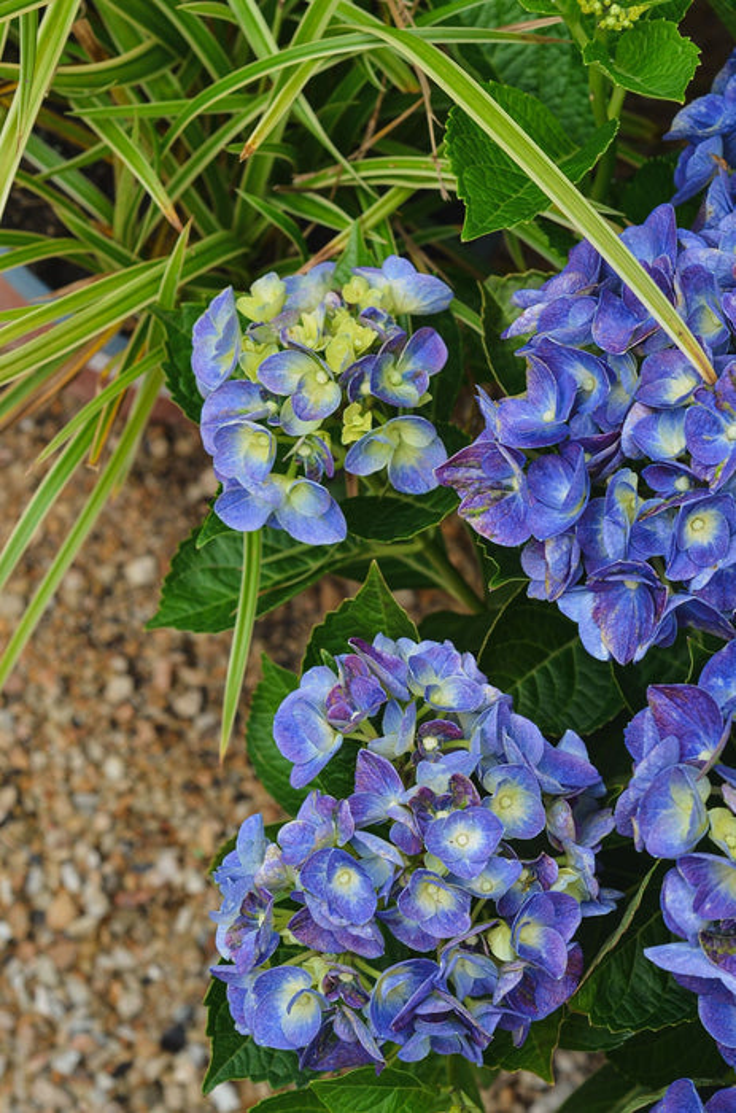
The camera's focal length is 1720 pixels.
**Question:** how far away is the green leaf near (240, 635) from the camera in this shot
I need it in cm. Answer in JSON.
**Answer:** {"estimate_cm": 63.3}

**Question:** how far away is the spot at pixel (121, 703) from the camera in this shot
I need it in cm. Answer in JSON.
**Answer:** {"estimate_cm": 85.2}

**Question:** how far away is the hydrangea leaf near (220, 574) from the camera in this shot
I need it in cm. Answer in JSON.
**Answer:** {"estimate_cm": 65.9}

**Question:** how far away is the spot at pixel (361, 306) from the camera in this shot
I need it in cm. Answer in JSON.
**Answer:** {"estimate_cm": 56.8}

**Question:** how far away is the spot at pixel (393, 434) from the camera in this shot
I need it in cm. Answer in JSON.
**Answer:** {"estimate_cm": 57.3}

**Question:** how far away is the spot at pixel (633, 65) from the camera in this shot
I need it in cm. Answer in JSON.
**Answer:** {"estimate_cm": 56.4}

